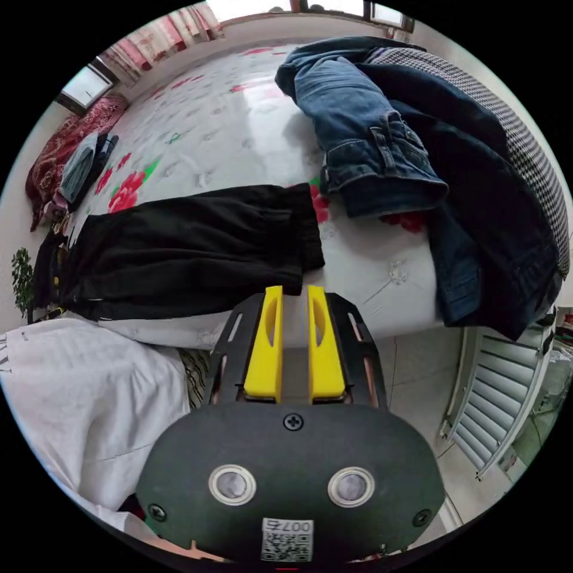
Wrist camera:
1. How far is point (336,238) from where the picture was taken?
around 23.2 cm
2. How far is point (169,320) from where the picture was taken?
around 26.8 cm
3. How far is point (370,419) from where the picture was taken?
around 4.2 cm
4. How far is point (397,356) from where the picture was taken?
around 105.2 cm
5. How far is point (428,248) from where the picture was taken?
around 21.2 cm
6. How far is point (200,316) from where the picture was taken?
around 25.6 cm
